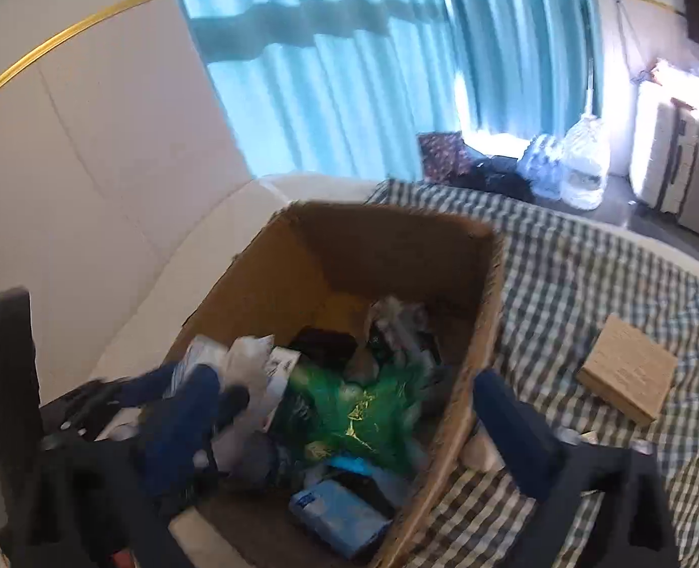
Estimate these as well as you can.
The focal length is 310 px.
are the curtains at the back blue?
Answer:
Yes, they're a light blue.
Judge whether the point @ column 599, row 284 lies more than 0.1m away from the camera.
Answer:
yes
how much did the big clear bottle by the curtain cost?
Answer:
can't tell from a photo
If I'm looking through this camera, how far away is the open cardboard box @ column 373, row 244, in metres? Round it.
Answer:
approx. 0.30m
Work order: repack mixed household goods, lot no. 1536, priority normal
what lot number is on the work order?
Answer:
The lot number is 1536.
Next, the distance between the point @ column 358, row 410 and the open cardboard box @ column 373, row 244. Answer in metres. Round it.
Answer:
approx. 0.16m
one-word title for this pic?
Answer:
Clutter
